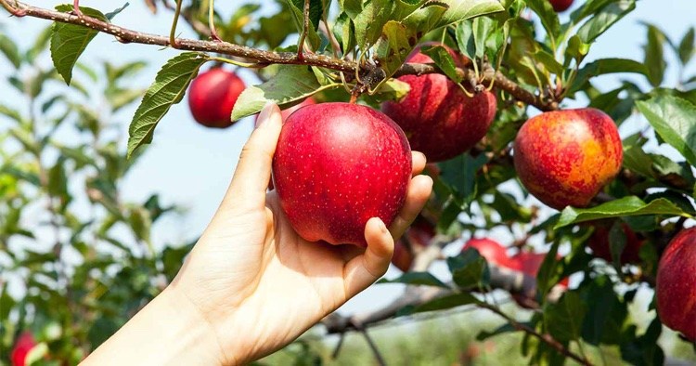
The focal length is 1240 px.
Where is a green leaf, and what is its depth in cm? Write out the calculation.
Location: (278, 90)
Opposite edges: (232, 110), (339, 84)
Span in the image = √((339 − 232)² + (110 − 84)²) = 110 px
True span ≈ 6.3 cm
Depth = focal length × true span / span in the image = 1240 × 6.3 / 110 = 71.0 cm
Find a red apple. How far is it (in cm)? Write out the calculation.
Location: (340, 170)
Opposite edges: (312, 241), (366, 107)
Span in the image = √((366 − 312)² + (241 − 107)²) = 144 px
True span ≈ 8.0 cm
Depth = focal length × true span / span in the image = 1240 × 8.0 / 144 = 68.9 cm
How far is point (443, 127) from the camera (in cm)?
80.1
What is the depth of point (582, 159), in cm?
78.4
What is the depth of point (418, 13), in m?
0.672
